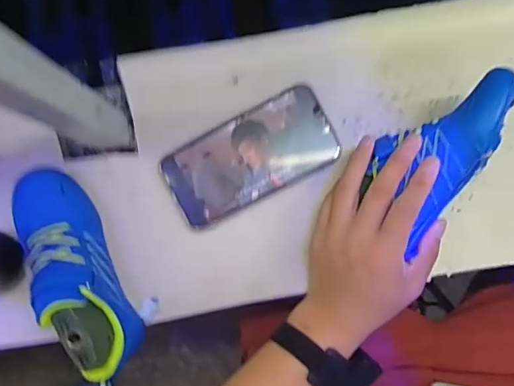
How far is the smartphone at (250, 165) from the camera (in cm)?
44.5
